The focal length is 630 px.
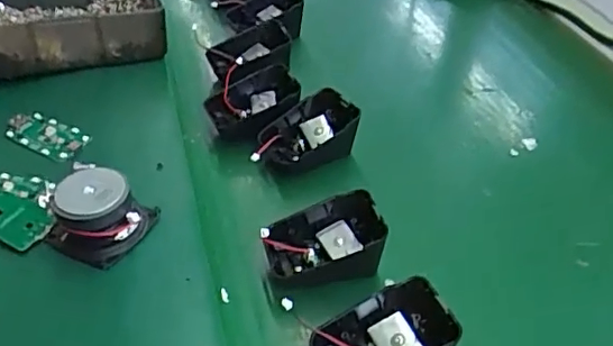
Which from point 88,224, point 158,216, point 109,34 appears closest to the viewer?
point 88,224

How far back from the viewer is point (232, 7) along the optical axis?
1.937 ft

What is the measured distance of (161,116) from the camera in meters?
0.484

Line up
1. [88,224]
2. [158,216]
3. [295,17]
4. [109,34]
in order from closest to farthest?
1. [88,224]
2. [158,216]
3. [109,34]
4. [295,17]

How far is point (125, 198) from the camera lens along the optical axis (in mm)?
367

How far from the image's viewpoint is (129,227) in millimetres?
373

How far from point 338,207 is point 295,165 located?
0.235 feet

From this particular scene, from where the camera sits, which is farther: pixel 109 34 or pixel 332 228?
pixel 109 34

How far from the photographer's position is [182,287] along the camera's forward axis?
14.34 inches

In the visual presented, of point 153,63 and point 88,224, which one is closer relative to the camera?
point 88,224

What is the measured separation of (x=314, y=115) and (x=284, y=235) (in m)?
0.120

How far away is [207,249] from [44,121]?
0.595 ft

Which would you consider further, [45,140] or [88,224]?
[45,140]

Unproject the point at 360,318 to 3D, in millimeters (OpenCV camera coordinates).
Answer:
(29, 77, 330)

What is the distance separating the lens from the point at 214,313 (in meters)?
0.357

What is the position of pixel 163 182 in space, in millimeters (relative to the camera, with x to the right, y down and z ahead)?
(-98, 7, 429)

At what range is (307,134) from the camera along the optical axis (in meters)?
0.454

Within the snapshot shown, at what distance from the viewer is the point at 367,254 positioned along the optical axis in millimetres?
354

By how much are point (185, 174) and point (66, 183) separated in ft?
0.286

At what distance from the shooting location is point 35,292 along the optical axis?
14.23 inches

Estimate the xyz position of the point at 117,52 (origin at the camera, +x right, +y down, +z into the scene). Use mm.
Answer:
(-160, -102, 533)

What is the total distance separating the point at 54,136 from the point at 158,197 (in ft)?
0.336

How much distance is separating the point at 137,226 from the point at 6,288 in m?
0.080
